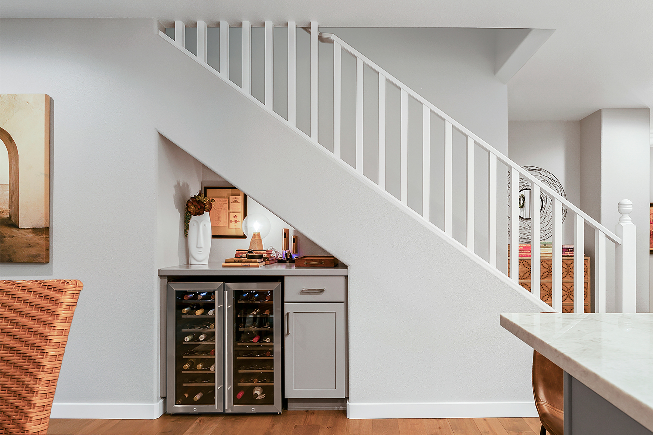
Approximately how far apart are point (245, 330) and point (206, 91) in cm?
161

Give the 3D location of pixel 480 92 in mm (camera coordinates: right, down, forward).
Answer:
(1263, -1030, 3373)

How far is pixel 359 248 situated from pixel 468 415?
127 cm

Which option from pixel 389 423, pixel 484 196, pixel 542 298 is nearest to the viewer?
pixel 389 423

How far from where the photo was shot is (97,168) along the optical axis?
107 inches

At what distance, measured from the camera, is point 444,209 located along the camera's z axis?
3.08 m

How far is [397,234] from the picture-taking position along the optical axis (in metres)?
2.67

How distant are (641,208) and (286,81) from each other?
3.95 m

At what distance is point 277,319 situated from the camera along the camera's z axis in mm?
2711

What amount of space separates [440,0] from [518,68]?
1.09 metres

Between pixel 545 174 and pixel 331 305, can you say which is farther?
pixel 545 174

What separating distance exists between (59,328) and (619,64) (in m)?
4.07

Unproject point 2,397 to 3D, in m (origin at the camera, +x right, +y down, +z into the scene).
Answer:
(-0.89, 0.50, 1.13)

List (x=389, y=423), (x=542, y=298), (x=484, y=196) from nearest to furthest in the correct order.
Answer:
(x=389, y=423) → (x=484, y=196) → (x=542, y=298)

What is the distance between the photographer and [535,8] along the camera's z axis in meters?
2.47

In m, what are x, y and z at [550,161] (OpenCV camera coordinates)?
(2.64, -0.66, 4.85)

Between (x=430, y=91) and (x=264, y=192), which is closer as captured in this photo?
(x=264, y=192)

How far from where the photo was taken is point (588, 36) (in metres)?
2.79

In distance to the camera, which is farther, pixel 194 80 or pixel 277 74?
pixel 277 74

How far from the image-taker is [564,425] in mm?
1001

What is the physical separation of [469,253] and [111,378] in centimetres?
246

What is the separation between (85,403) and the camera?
2.68 metres

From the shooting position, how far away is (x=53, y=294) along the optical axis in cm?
117
